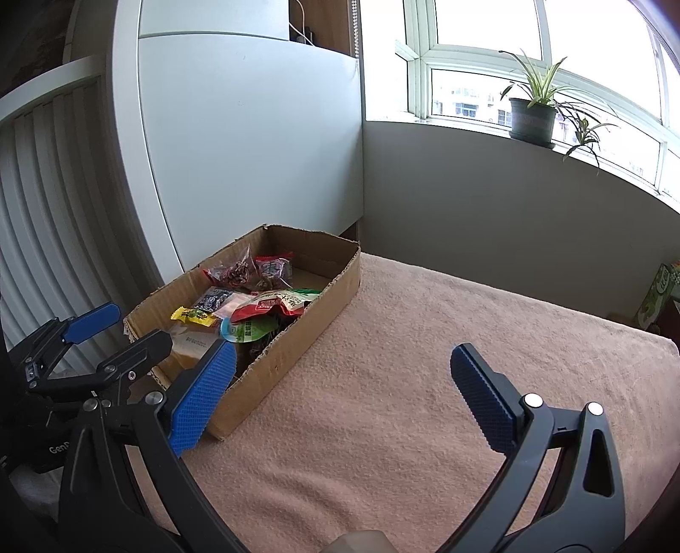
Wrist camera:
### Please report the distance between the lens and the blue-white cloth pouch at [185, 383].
This photo doesn't show any blue-white cloth pouch.

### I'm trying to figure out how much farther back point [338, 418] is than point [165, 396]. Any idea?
approx. 13.0 centimetres

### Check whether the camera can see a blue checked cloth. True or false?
false

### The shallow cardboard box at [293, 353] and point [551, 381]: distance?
approx. 27.2 centimetres

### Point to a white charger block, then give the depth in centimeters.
This image doesn't seem to have a white charger block in it.

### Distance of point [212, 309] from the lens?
approx. 24.0 centimetres

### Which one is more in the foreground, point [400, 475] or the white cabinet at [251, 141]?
point [400, 475]

